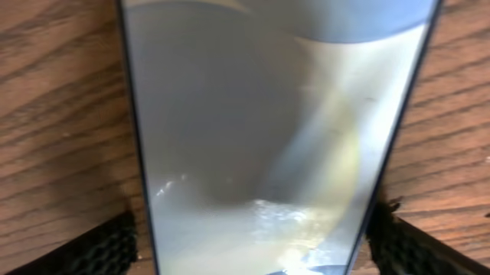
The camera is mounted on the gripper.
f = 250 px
How far across, left or right, is the phone from the jaws? The side-to-side move that centers the gripper on the phone is 8 millimetres right.
Which vertical way does the arm shift, in its camera's picture, to aim straight at the phone? To point right at the phone, the image-frame shift for the gripper is up.
